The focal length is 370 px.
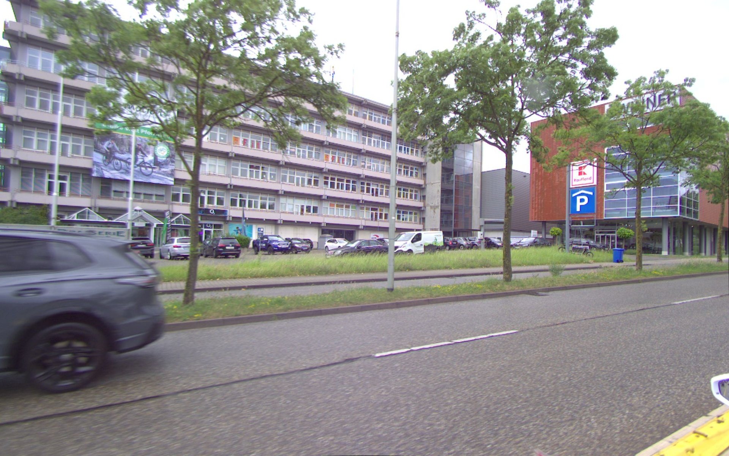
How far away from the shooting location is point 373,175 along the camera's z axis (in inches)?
2678

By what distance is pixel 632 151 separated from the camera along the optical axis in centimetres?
1857

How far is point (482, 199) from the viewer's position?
7306 cm

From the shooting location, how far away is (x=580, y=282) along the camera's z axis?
13.4 meters

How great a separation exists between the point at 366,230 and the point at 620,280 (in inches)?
2135

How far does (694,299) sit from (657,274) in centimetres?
840

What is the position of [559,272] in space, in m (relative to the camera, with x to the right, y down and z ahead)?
(8.20, 1.69, 15.93)

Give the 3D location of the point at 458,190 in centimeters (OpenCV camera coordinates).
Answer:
(1809, -775, 7452)

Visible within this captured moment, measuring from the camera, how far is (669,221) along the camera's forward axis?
45.4 meters

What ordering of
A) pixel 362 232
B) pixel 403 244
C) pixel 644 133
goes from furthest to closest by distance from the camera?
pixel 362 232 > pixel 403 244 > pixel 644 133

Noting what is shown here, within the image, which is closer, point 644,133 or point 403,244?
point 644,133

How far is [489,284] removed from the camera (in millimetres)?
11568

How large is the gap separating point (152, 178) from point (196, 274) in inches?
1907

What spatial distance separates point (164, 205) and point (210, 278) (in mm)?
48536

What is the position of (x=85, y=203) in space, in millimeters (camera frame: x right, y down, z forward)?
(-31823, -2973, 42246)

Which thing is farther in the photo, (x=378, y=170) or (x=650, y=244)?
(x=378, y=170)

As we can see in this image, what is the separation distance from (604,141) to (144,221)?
42.7 m

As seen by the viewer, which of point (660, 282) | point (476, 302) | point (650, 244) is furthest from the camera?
point (650, 244)

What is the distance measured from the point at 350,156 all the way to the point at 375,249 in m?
46.4

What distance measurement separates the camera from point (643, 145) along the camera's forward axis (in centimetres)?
1707

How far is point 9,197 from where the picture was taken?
38.4 metres

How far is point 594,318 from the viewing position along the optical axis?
23.6 ft

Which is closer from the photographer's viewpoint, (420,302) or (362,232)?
(420,302)
